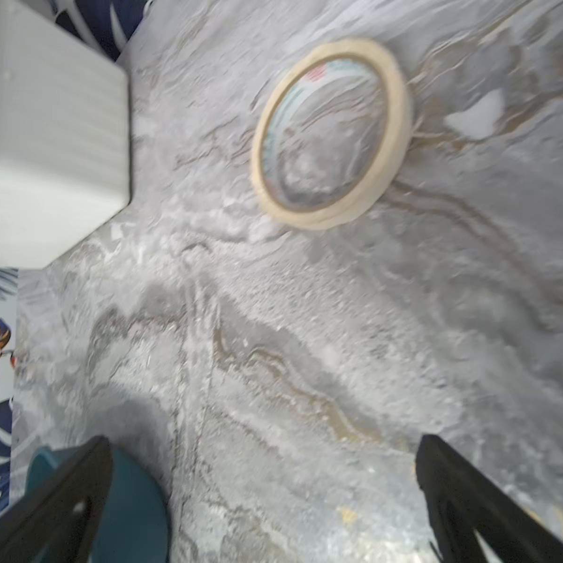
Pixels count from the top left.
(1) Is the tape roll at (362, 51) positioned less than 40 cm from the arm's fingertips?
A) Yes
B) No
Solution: A)
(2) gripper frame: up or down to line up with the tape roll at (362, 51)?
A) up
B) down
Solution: A)
